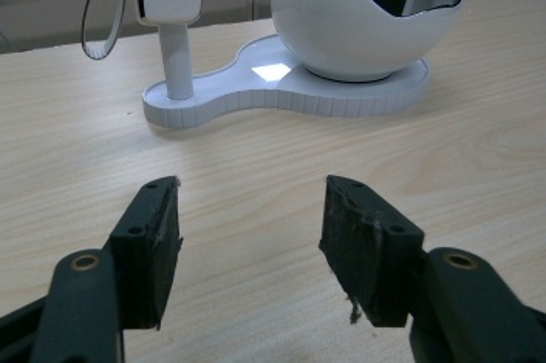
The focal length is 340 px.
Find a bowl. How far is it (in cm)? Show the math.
Position in the image: (356, 36)
Edges: (280, 37), (443, 37)
Apparent size = 443 − 280 = 163 px
Physical size ≈ 11.3 cm
Distance = focal length × physical size / apparent size = 340 × 11.3 / 163 = 23.6 cm
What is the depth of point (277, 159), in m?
0.212
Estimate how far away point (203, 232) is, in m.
0.167
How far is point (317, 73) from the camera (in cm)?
26.9
